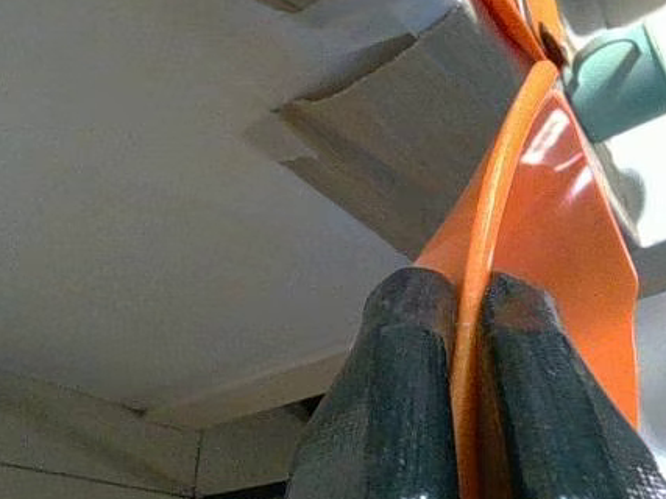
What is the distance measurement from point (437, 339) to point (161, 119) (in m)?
0.445

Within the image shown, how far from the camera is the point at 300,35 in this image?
40.3 cm

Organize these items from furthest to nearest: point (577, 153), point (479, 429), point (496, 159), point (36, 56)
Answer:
point (36, 56)
point (577, 153)
point (496, 159)
point (479, 429)

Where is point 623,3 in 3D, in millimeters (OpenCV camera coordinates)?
(359, -305, 746)

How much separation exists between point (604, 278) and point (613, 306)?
0.57 inches

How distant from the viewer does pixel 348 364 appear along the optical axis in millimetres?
72

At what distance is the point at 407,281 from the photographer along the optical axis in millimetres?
85

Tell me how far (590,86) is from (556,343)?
526mm

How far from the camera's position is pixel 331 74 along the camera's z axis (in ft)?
1.404

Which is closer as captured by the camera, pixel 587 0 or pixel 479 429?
pixel 479 429

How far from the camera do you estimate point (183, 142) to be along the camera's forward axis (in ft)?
1.652

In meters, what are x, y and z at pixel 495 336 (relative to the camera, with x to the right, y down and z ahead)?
(0.019, 0.010, 0.074)

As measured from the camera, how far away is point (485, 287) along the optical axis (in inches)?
3.33

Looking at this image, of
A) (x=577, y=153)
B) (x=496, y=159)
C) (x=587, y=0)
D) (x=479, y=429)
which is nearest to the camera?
(x=479, y=429)

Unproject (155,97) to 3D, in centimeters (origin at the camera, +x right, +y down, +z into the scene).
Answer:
(-12.5, -10.8, 46.3)

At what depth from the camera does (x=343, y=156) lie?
19.57 inches

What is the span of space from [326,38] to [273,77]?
0.054 metres

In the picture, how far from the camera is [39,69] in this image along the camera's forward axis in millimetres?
449

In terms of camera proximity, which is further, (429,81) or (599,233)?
(429,81)

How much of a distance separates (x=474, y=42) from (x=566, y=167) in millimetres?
246

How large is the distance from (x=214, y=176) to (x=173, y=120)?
0.070 metres

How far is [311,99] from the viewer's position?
0.452 m

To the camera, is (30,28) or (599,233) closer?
(599,233)
